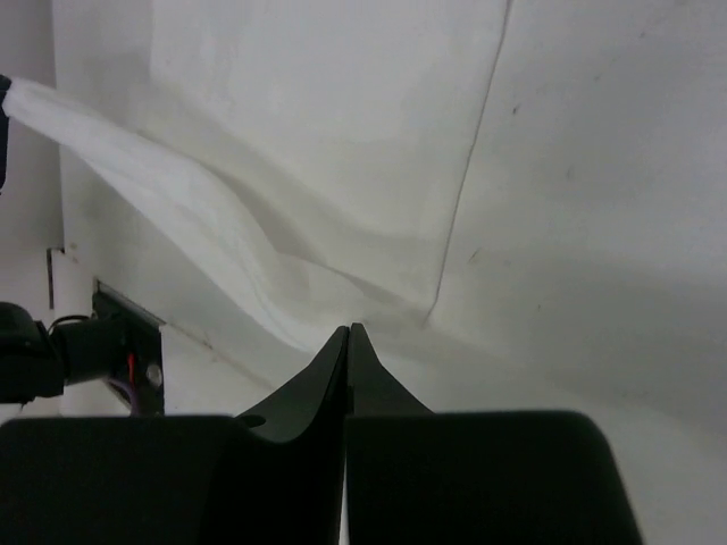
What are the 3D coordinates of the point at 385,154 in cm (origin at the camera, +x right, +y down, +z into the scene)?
(1.0, -5.9, 21.9)

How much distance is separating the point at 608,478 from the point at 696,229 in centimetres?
14.1

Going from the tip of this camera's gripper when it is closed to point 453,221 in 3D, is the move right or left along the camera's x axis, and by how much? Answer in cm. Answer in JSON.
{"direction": "right", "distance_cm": 4.4}

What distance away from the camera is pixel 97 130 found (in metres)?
0.294

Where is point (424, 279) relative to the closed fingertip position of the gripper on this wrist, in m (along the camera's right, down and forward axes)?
(0.033, -0.018, 0.061)

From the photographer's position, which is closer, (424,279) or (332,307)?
(424,279)

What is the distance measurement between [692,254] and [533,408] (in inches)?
3.18

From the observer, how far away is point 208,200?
0.901ft

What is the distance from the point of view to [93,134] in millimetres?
293

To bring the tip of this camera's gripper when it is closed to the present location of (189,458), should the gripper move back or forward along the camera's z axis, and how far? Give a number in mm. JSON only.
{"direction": "back", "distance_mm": 117}

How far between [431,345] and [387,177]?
84 millimetres

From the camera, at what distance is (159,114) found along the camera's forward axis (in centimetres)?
38.4

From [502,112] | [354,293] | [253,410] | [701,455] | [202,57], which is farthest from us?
[202,57]

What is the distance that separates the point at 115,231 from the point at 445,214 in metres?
0.424

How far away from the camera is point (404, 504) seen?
30 mm

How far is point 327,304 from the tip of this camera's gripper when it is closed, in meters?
0.099

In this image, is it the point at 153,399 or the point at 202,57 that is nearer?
the point at 202,57

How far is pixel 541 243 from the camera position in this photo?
0.172 meters

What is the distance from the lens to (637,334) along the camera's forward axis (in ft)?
0.499

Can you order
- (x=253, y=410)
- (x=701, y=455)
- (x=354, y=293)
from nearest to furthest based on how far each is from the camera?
(x=253, y=410) → (x=701, y=455) → (x=354, y=293)

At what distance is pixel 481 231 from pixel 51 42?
73.2cm

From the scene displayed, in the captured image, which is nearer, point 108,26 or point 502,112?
point 502,112

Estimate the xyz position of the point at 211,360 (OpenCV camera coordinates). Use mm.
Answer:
(-123, 67, 356)

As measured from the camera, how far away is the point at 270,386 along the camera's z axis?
30.5 centimetres

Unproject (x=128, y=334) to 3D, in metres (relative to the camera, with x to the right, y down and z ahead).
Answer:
(-0.244, 0.060, 0.458)

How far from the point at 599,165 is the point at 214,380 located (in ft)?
1.019

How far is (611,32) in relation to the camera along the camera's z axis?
14.8 cm
